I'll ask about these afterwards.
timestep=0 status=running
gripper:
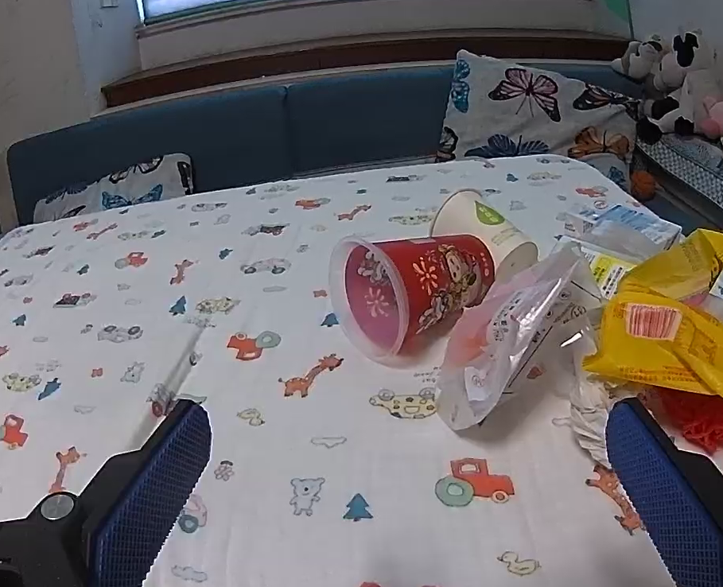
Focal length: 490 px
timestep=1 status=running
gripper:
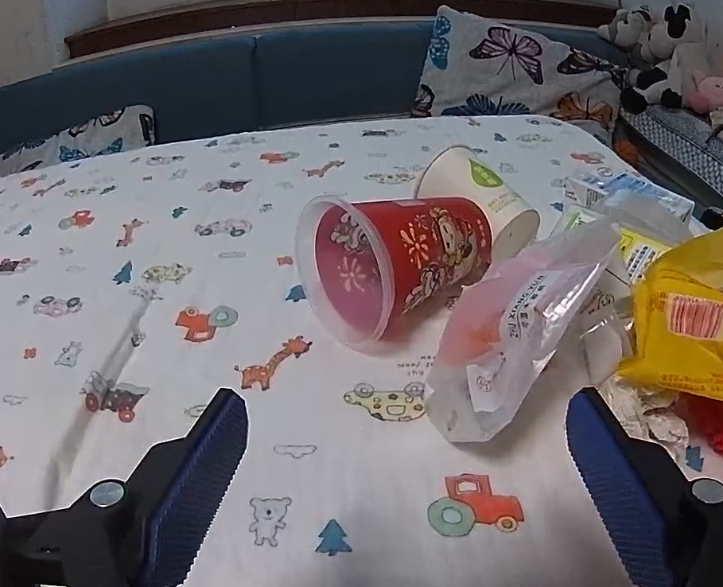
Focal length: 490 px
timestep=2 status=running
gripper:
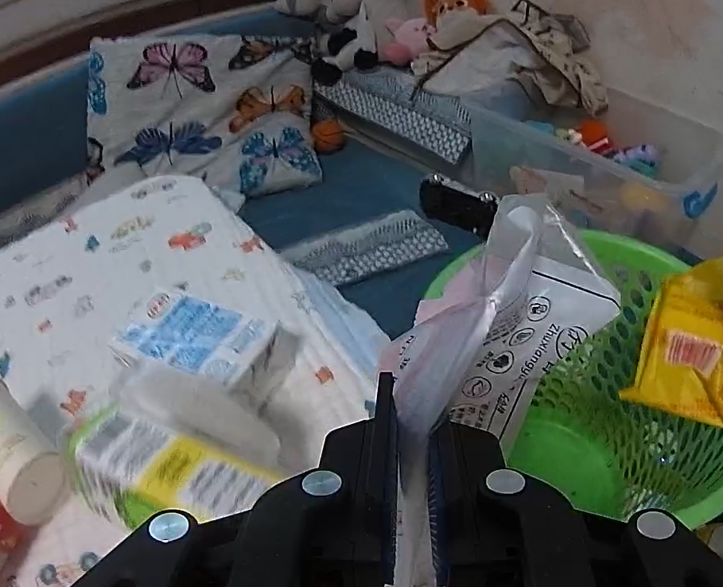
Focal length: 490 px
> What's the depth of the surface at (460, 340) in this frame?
10.4 centimeters
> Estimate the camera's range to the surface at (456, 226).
92.7 centimeters
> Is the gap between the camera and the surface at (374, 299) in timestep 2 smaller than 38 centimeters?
no
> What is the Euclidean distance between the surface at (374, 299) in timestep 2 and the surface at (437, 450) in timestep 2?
72.2 centimeters
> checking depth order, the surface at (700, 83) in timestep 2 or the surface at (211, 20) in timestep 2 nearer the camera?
the surface at (700, 83) in timestep 2
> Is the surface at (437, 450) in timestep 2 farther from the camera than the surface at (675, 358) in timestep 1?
no
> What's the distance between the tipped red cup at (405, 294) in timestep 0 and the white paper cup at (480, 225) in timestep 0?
12.4 centimeters
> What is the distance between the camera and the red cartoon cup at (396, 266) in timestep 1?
26.8 centimeters
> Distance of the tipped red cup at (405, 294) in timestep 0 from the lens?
32.6 centimeters
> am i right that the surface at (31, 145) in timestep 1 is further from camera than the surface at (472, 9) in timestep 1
no
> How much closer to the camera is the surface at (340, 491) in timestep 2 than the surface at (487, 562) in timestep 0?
14.3 centimeters
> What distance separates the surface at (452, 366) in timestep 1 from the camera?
22.6 centimeters
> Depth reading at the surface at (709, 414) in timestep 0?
23.3 centimeters
